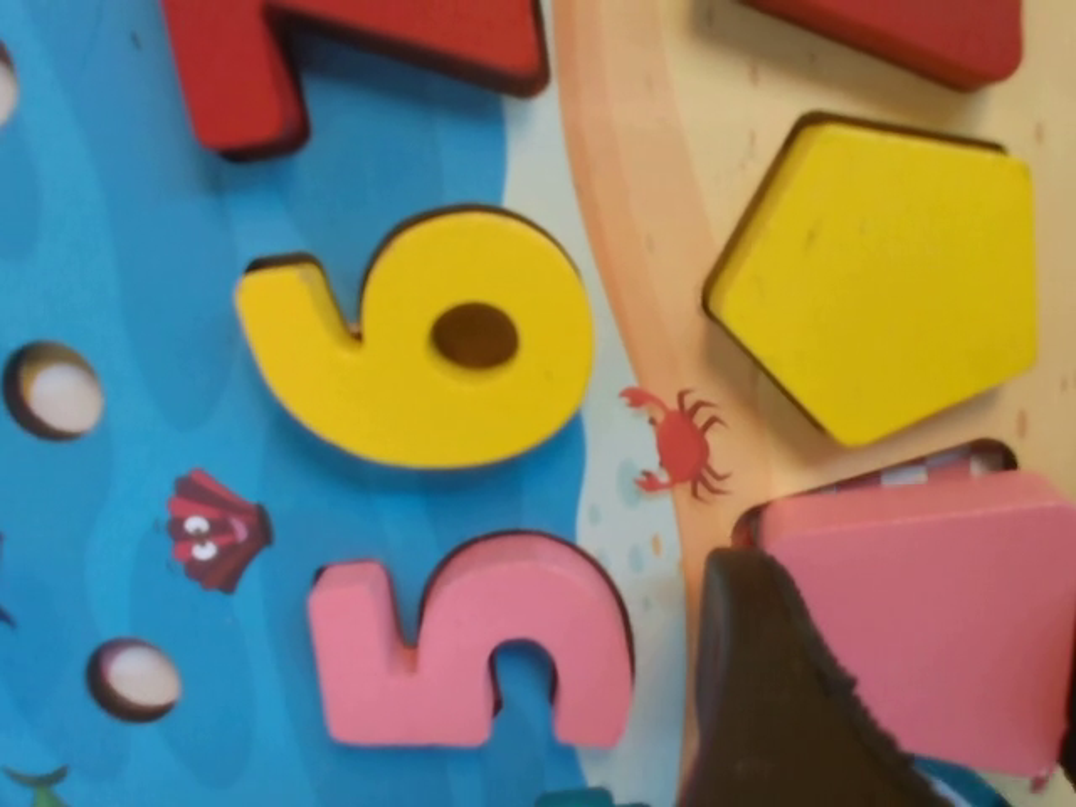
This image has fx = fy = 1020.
What's the camera depth reading for the yellow pentagon (metres)? A rough figure will do. Tell me briefly. About 0.11 m from the camera.
is the yellow pentagon over 0.02 m wide
(yes/no) Yes
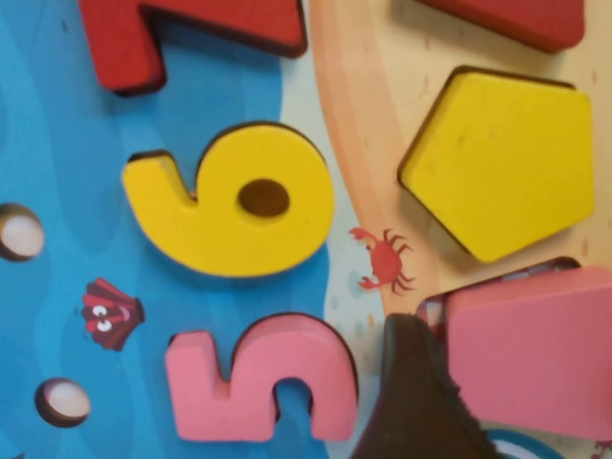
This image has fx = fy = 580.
What's the camera depth reading for the yellow pentagon (metres)? A rough figure will do. Tell me briefly. About 0.11 m from the camera.
